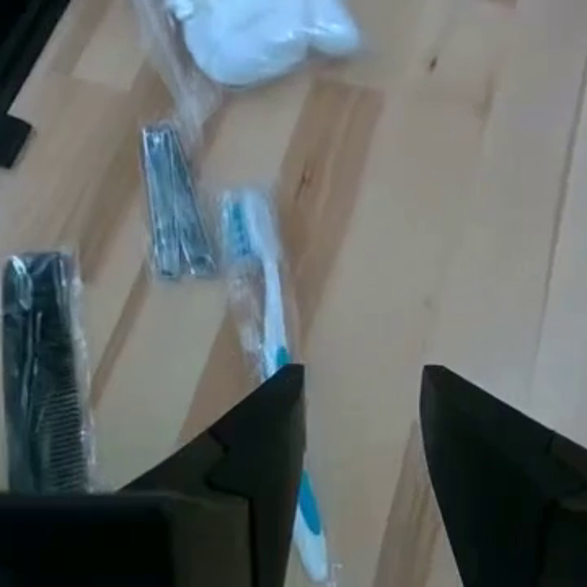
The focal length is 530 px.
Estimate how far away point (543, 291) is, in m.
0.235
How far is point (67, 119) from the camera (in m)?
0.262
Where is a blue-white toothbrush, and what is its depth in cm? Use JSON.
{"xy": [250, 227], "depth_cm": 23.1}
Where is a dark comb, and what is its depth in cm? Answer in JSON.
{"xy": [39, 361], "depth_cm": 22.4}
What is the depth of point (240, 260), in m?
0.233
